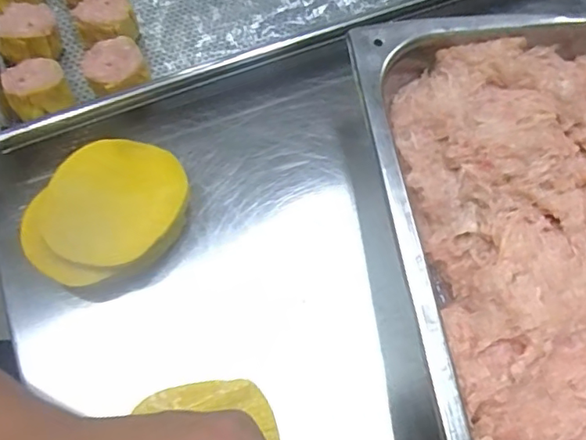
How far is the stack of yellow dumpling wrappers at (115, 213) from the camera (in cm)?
32.8
